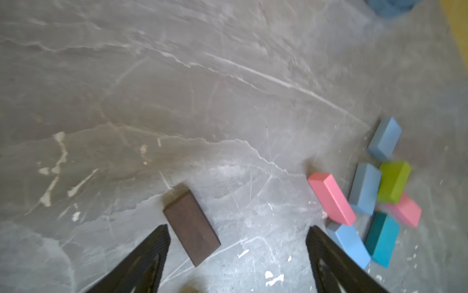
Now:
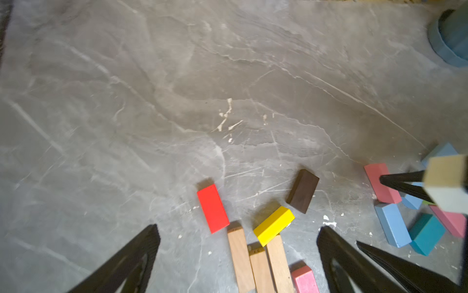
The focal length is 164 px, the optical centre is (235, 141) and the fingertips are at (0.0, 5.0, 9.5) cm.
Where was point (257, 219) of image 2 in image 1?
out of view
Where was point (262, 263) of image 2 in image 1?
out of view
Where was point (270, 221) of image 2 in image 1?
out of view
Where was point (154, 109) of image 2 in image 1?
out of view
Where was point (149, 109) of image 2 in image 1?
out of view
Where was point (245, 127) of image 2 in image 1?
[105, 181]
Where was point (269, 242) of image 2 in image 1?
out of view
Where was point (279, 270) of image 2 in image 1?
out of view
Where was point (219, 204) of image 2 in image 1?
out of view
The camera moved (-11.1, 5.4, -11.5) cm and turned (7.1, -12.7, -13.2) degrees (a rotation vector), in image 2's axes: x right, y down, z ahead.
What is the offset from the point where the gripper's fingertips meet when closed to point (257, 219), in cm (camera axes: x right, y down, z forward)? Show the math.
Match in image 1: out of view, so can't triangulate
Estimated depth ≈ 26.1 cm
Right of the camera ≈ 3.6 cm
Down from the camera ≈ 11.7 cm
From the fingertips = (right, down, depth) − fingertips = (3.6, 11.7, 26.1) − (0.0, 5.0, 9.5) = (3.6, 6.7, 16.6) cm
Between the fingers? no
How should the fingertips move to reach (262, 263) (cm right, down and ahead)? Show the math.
Match in image 1: out of view, so can't triangulate
Estimated depth ≈ 23.7 cm
Right of the camera ≈ 3.9 cm
Down from the camera ≈ 16.5 cm
From the fingertips = (right, down, depth) − fingertips = (3.9, 16.5, 23.7) − (0.0, 5.0, 9.5) = (3.9, 11.5, 14.2) cm
Between the fingers? no
